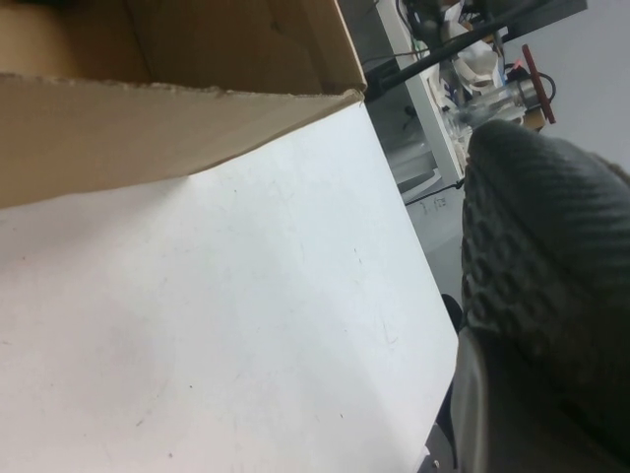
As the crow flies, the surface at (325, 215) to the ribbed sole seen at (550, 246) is 44.4 cm.
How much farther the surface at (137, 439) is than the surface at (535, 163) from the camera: 17.6 cm.
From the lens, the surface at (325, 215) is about 52.9 cm away.
